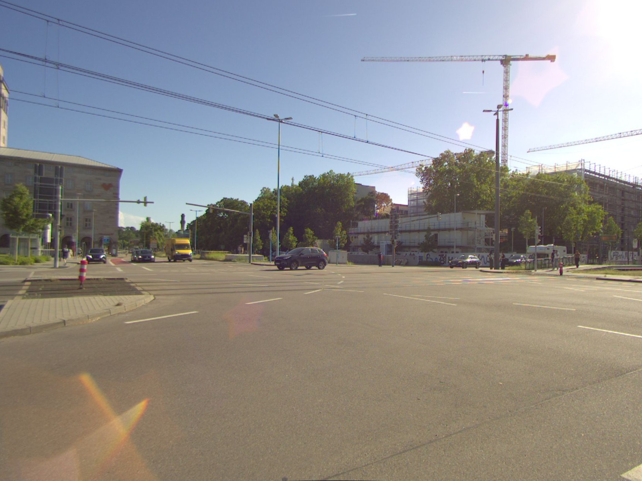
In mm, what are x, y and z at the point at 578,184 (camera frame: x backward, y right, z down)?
(-75704, 50559, -10659)

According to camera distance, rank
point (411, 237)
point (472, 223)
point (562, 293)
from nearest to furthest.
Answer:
point (562, 293)
point (472, 223)
point (411, 237)

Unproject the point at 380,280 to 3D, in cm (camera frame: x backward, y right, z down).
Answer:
(-1658, 251, 162)

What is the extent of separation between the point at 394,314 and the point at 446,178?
7307 cm

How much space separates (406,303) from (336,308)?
7.19ft

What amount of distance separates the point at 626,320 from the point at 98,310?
10.5 meters

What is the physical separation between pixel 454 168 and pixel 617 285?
6030cm

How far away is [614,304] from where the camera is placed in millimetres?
10490

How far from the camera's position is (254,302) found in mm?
9215

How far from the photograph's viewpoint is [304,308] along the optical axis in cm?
844

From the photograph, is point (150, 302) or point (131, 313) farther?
point (150, 302)

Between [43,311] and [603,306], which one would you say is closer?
[43,311]

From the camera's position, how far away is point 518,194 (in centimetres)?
7477

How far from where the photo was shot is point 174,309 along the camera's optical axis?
26.1ft

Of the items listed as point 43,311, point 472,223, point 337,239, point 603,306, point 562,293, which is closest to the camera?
point 43,311

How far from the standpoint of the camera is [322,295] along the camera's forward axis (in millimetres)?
10898

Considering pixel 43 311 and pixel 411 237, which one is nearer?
pixel 43 311

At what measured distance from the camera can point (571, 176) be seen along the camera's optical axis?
7513 centimetres

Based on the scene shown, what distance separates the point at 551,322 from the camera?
7915 millimetres

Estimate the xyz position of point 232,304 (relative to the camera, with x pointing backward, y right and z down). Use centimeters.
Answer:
(-880, -196, 135)

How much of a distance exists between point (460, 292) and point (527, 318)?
4.17 m

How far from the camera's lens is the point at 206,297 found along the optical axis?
9809 millimetres

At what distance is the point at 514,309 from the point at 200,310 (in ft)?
23.4
